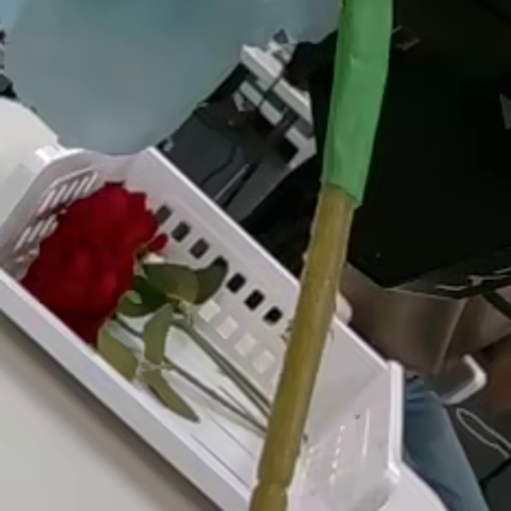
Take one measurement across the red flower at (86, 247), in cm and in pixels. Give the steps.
True span ≈ 7.5 cm
Edge pixels: (56, 226), (131, 280)
Span in pixels = sqrt((131 - 56)^2 + (280 - 226)^2) = 92 px
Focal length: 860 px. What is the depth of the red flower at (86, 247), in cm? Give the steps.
Distance = focal length * true span / span in pixels = 860 * 7.5 / 92 = 70.1 cm
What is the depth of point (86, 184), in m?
0.77
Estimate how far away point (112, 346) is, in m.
0.68
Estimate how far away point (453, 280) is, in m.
0.15
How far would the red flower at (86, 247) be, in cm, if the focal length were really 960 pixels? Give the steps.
Distance = focal length * true span / span in pixels = 960 * 7.5 / 92 = 78.3 cm
